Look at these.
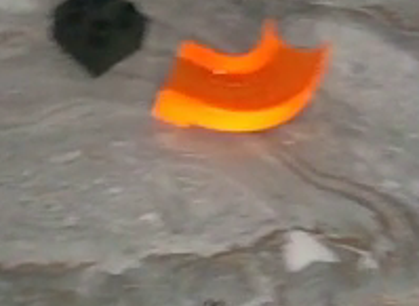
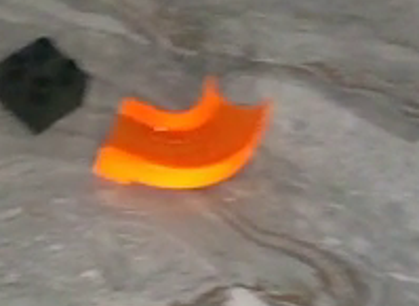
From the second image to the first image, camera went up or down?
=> down
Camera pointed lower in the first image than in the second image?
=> yes
